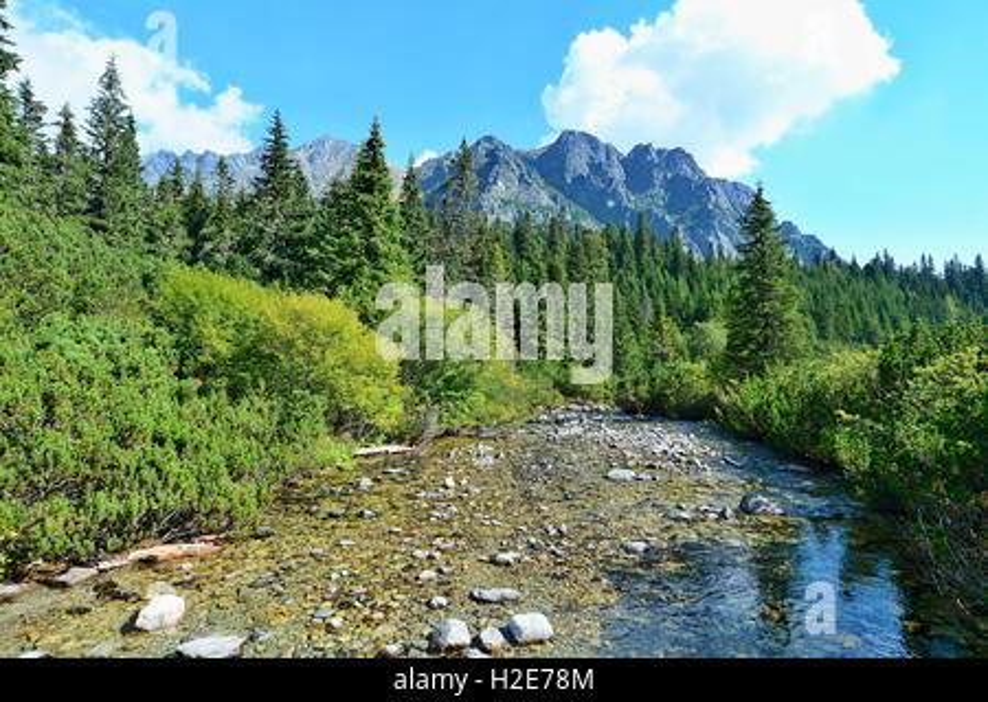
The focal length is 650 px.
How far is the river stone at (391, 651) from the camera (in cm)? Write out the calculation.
Endpoints: (376, 653), (407, 650)
True size ≈ 35.5 cm
Size in the image = √((407 − 376)² + (653 − 650)²) = 31 px
Distance from the camera = focal length × true size ÷ size in the image = 650 × 35.5 ÷ 31 = 744.4 cm
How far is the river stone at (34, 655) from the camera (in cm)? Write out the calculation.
Endpoints: (17, 656), (48, 656)
True size ≈ 34.7 cm
Size in the image = 48 − 17 = 31 px
Distance from the camera = focal length × true size ÷ size in the image = 650 × 34.7 ÷ 31 = 727.6 cm
